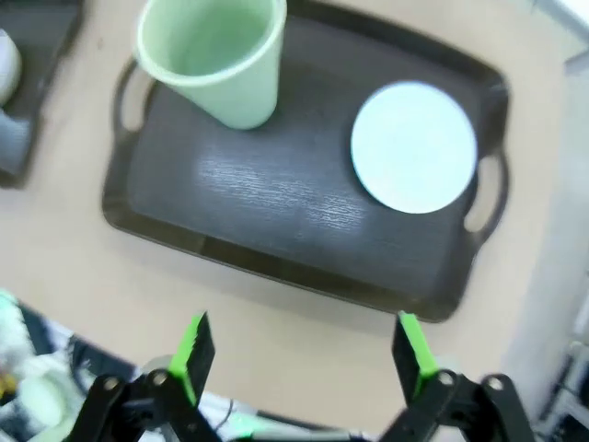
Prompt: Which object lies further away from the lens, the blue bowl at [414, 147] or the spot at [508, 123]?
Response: spot at [508, 123]

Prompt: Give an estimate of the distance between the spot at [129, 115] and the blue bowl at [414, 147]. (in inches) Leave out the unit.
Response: 11.9

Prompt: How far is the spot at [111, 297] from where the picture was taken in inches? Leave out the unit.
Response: 13.6

